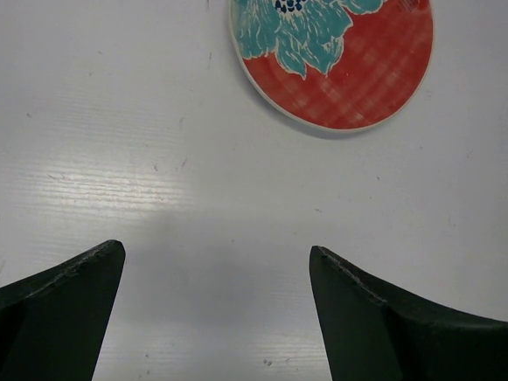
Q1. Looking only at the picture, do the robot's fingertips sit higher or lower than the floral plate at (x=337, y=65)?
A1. Lower.

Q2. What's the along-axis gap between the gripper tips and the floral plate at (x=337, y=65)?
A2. 25.0 cm.

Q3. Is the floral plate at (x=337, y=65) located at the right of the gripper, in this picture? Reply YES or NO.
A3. YES.

